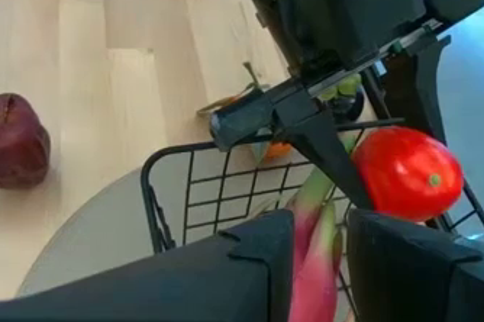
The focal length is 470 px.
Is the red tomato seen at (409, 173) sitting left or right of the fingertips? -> right
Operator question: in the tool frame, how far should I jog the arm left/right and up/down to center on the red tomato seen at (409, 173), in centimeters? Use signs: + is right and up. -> (6.2, -4.6)
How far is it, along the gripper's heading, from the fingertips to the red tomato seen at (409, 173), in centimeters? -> 14.7
